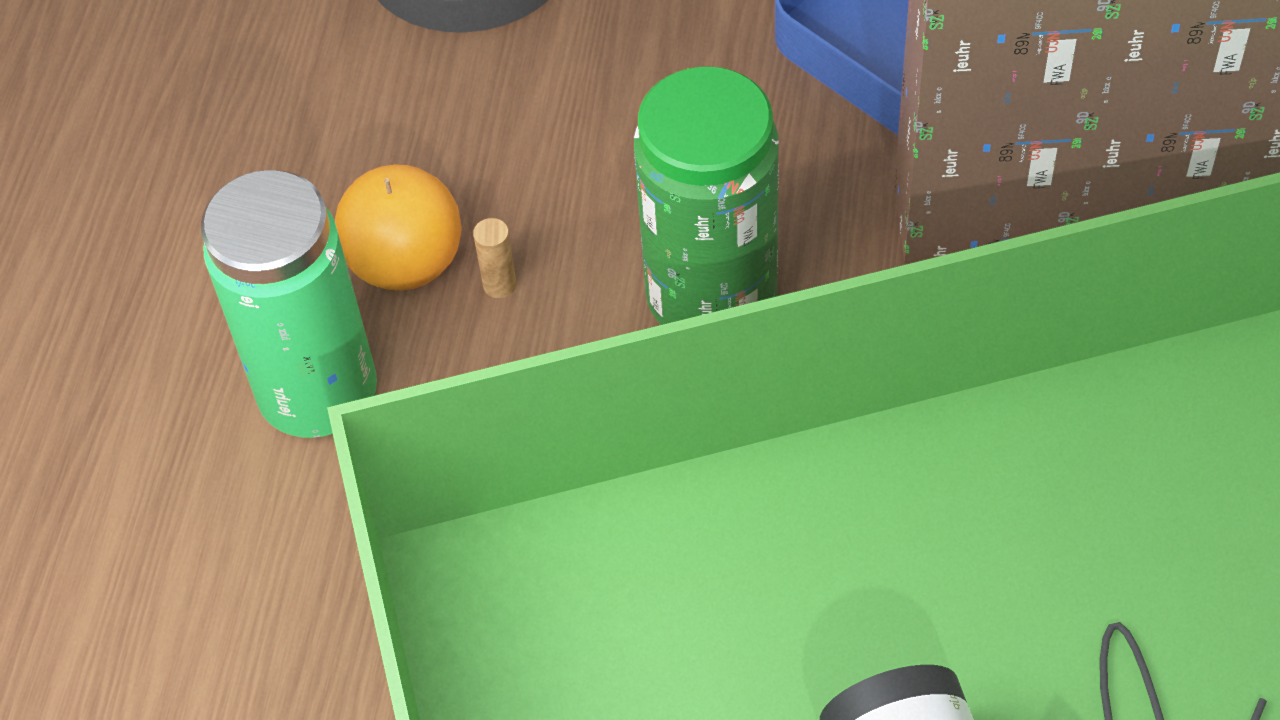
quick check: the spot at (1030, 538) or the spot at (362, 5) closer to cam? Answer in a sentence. The spot at (1030, 538) is closer to the camera.
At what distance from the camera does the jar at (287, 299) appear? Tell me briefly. 1024 mm from the camera.
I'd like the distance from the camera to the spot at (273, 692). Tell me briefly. Around 1054 mm.
